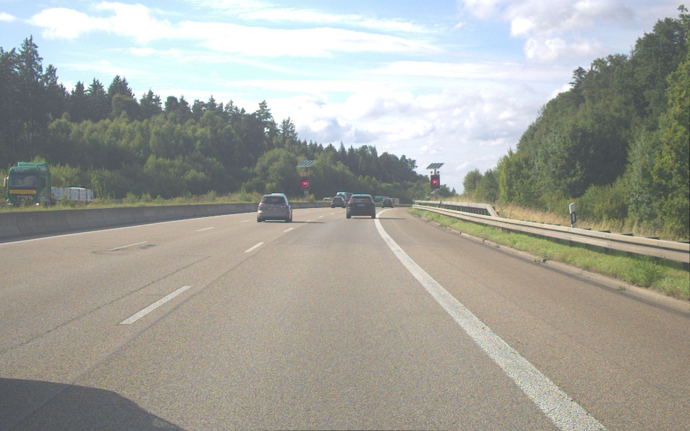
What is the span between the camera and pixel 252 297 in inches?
696

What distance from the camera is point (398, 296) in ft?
59.1

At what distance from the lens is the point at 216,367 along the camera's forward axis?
34.9ft

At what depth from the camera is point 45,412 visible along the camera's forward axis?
8.42 meters

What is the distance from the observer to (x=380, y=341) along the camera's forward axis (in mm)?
12472

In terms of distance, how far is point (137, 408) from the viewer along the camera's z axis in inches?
339

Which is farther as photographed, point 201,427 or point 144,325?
point 144,325

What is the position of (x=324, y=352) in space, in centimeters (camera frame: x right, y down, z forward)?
(-17, 134, 1167)

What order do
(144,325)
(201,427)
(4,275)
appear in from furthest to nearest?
(4,275) → (144,325) → (201,427)

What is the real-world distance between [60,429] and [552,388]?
389 cm

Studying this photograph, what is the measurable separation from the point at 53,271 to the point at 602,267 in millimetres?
10482

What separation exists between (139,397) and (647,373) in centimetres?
432

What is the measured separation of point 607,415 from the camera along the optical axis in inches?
333

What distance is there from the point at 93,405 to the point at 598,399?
12.0ft

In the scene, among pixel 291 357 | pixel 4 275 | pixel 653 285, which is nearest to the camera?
pixel 291 357

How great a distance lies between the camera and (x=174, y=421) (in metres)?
8.11

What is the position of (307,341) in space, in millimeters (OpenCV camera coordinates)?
(-350, 1309, 12407)

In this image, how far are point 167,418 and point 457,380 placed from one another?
2.80 metres

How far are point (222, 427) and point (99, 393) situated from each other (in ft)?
5.44

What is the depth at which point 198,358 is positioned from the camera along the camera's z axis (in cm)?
1106

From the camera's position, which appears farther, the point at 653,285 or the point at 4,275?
the point at 4,275

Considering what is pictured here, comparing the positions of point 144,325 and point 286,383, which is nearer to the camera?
point 286,383

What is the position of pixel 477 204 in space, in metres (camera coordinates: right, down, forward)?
(6.53, -0.31, 59.78)
